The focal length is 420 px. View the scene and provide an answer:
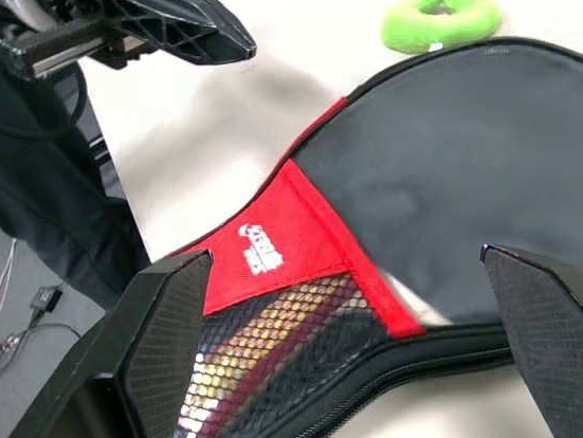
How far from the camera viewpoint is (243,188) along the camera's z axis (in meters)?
0.263

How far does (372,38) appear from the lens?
1.000 ft

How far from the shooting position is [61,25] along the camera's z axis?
20.4cm

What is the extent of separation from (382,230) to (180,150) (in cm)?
17.7

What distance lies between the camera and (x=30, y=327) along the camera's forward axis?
112.8 cm

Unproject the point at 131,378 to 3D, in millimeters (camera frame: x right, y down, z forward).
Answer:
(-24, 24, 62)

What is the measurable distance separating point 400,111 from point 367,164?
3.8cm

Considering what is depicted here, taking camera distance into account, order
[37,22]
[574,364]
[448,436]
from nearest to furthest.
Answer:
1. [574,364]
2. [448,436]
3. [37,22]

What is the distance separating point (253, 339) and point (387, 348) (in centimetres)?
5.4

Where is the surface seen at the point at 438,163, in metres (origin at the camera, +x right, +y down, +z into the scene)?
(0.073, -0.027, 0.202)

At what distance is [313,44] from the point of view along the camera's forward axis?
12.72 inches

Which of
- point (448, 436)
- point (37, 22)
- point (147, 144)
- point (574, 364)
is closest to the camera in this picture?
point (574, 364)

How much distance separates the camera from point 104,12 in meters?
0.209

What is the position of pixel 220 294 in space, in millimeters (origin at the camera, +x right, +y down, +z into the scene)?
(-32, 34, 188)

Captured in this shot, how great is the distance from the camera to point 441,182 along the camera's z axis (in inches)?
7.70

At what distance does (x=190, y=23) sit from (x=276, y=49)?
0.540 feet

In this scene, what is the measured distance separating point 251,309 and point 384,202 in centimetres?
8.1

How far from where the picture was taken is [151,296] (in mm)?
74

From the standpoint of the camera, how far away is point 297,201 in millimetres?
207

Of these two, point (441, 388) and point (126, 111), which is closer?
point (441, 388)

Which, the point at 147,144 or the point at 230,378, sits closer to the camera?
the point at 230,378

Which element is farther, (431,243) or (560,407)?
(431,243)

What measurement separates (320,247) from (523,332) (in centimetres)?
10.7
